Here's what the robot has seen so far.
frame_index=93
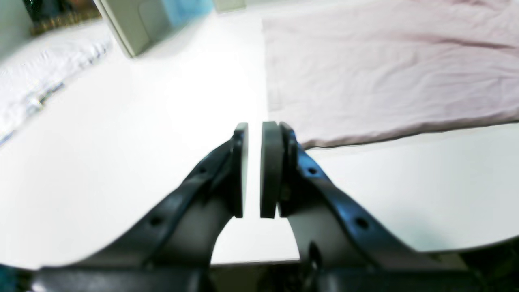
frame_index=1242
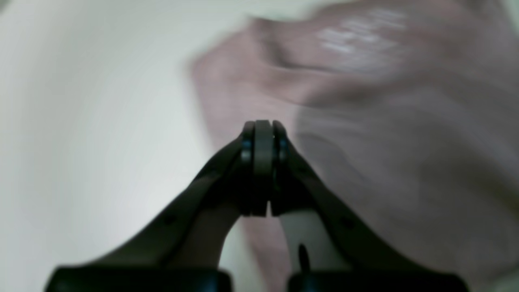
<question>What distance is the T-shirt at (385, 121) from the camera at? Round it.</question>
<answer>18 centimetres</answer>
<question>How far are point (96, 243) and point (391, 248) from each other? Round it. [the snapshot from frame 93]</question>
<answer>27 centimetres</answer>
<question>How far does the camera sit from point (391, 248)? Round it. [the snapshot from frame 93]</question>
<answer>6 centimetres</answer>
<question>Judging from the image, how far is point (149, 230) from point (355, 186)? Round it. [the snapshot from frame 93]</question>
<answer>21 centimetres</answer>
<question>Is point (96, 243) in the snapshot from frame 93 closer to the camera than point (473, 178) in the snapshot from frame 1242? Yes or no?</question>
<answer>No</answer>
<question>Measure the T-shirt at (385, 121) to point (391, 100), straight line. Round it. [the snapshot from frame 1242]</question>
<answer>2 centimetres</answer>
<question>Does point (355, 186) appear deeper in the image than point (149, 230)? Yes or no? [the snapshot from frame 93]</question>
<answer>Yes</answer>
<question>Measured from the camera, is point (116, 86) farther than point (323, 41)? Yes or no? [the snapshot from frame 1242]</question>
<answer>Yes</answer>
